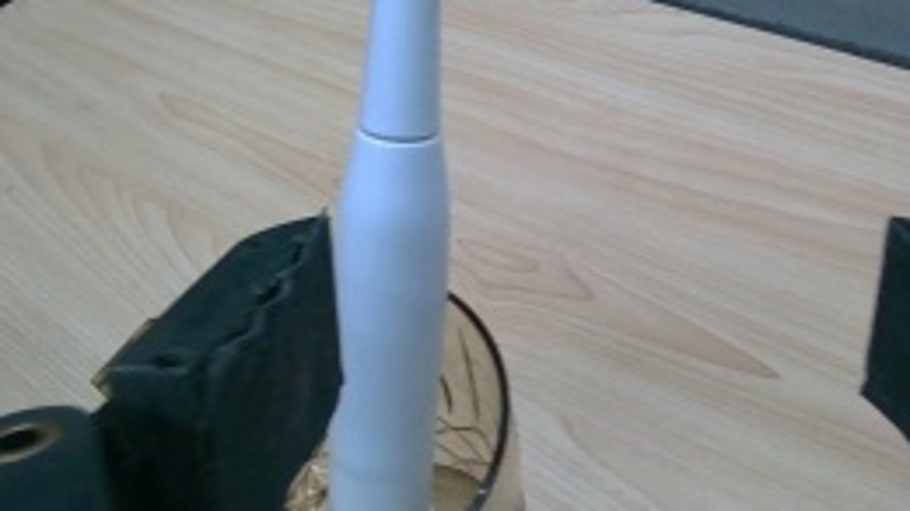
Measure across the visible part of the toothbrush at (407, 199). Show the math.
True size ≈ 2.0 cm
Opposite edges: (341, 198), (446, 201)
Size in the image = √((446 - 341)² + (201 - 198)²) = 105 px
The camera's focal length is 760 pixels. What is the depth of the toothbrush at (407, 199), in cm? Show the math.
Depth = focal length × true size / size in the image = 760 × 2.0 / 105 = 14.5 cm
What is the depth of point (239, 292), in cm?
7.7
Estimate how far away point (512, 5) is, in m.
0.417
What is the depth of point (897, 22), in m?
1.304
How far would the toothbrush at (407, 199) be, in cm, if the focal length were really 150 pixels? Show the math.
Depth = focal length × true size / size in the image = 150 × 2.0 / 105 = 2.9 cm
